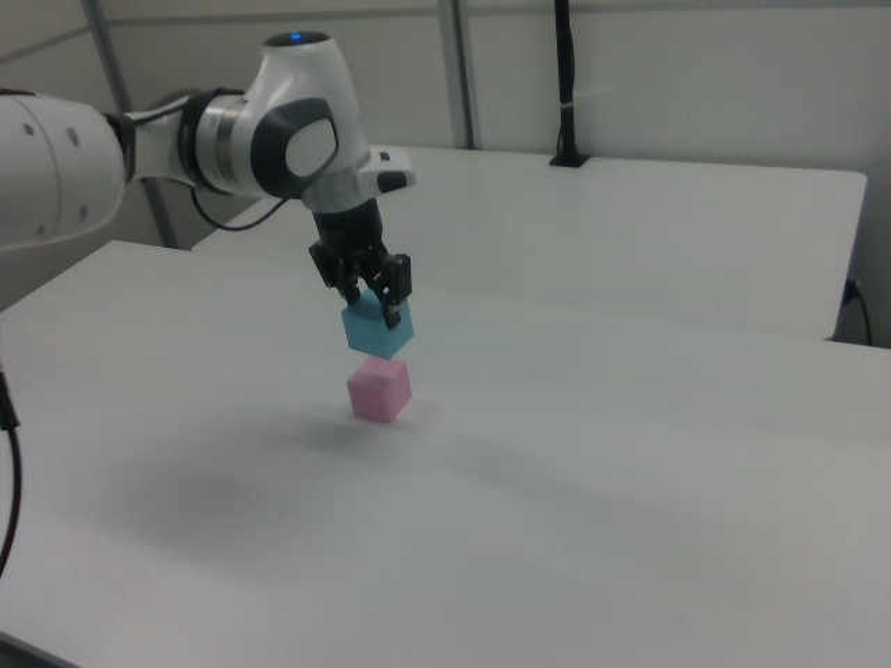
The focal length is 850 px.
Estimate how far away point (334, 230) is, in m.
0.951
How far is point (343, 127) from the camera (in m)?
0.883
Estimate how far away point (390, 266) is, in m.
0.971
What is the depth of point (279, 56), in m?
0.831
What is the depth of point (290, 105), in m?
0.819
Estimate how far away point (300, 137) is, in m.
0.814
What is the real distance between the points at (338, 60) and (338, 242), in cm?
20.1
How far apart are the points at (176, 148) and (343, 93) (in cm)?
17.7
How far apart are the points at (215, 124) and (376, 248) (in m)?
0.239
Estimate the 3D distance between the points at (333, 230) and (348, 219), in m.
0.023
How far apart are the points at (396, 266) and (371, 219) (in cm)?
6.1
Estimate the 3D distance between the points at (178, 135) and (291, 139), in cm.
12.4
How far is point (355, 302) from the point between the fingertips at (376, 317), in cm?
3.3
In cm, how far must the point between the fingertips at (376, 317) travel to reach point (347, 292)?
4.9
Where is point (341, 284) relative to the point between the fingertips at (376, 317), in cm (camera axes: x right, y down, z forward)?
-4.1, -4.1, -2.3
